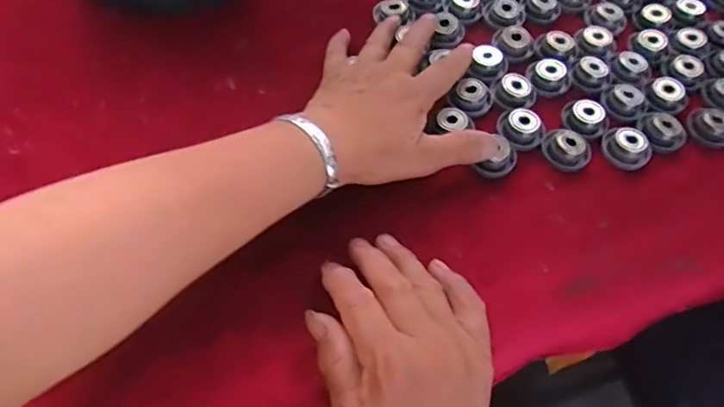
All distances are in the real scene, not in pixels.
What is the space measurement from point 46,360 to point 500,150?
0.29 meters

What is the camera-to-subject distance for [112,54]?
0.43 meters

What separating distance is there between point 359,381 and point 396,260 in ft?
0.24

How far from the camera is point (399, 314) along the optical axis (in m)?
0.30

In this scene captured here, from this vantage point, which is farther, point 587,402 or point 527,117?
point 587,402

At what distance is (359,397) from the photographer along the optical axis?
28.6cm

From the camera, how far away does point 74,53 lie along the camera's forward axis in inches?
16.60

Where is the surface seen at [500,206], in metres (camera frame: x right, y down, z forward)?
(0.093, 0.002, 0.375)

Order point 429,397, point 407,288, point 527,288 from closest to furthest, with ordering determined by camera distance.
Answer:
point 429,397
point 407,288
point 527,288

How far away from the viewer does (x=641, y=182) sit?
1.296 ft

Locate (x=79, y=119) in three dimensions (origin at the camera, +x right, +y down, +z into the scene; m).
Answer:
(-0.199, -0.059, 0.395)

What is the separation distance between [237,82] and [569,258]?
26.7cm

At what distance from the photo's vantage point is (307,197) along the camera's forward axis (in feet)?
1.04

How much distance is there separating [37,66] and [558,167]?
38.3cm

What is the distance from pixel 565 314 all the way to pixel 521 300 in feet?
0.12

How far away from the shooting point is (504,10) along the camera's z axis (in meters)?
0.46

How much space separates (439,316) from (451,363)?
1.03 inches

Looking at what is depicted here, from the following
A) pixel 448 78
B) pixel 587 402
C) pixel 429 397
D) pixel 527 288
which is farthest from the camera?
pixel 587 402

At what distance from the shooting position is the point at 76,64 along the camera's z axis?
0.42 meters

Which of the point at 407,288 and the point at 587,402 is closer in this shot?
the point at 407,288

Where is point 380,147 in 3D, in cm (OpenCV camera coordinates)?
(1.1, -3.4, 34.1)

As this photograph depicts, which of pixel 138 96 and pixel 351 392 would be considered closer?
pixel 351 392

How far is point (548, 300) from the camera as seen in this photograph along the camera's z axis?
1.118 ft
